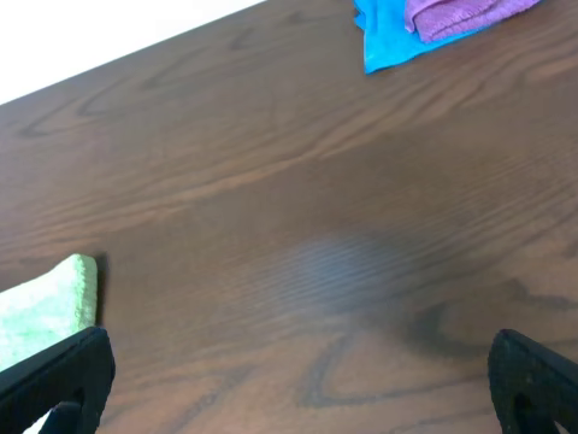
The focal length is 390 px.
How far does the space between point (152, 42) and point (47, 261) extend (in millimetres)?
392

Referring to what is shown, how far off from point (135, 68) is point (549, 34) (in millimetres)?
542

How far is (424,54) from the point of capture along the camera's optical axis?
1.455 feet

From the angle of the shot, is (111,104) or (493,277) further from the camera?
(111,104)

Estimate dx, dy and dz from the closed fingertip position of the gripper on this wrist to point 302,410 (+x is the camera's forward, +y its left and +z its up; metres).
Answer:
(0.185, -0.009, -0.104)

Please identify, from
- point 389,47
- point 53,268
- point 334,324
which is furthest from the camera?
point 389,47

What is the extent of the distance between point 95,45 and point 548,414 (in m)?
0.72

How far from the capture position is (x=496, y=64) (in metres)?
0.41

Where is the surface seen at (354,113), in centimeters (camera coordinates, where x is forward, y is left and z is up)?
(42.3, -7.1, 11.2)

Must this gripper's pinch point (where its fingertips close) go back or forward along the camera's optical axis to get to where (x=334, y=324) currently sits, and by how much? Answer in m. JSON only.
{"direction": "forward", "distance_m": 0.212}

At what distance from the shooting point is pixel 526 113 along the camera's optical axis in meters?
0.36

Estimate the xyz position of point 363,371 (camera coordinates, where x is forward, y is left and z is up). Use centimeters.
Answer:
(28.3, -5.4, -11.3)

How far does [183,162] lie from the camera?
450 millimetres

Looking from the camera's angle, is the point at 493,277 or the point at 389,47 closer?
the point at 493,277

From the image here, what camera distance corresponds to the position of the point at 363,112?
1.379 feet

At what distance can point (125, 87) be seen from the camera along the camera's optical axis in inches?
22.25

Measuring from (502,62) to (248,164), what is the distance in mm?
292

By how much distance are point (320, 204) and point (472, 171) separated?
140 millimetres

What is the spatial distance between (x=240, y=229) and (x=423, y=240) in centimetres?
16.8

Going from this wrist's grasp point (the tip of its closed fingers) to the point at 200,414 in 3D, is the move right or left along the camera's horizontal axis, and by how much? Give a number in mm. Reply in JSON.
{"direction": "left", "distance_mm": 68}

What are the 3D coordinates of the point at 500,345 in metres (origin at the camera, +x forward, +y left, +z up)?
(0.089, -0.049, -0.029)

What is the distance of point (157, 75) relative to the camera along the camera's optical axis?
56.3cm

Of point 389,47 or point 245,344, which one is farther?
point 389,47

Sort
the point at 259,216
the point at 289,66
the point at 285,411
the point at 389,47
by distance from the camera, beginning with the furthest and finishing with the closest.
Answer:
the point at 289,66
the point at 389,47
the point at 259,216
the point at 285,411

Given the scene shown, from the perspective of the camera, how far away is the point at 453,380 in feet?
0.87

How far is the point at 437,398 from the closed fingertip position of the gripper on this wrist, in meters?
0.21

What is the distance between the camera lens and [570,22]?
413 mm
